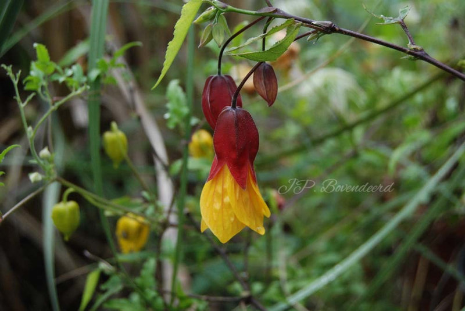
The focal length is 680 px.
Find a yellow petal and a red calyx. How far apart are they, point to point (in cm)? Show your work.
Yellow petal: pixel (219, 207), depth ≈ 29.5 cm
Red calyx: pixel (235, 144), depth ≈ 29.8 cm
Difference in the image plane ≈ 2.8 cm
Depth difference = 29.8 - 29.5 = 0.3 cm
Distance = √(difference in the image plane² + depth difference²) = √(2.8² + 0.3²) = 2.8 cm
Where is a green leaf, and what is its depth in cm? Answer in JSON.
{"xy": [274, 49], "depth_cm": 25.2}
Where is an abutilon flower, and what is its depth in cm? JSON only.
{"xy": [233, 179], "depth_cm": 30.2}
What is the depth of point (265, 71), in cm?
29.2
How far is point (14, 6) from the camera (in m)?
0.306
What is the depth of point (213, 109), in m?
0.312
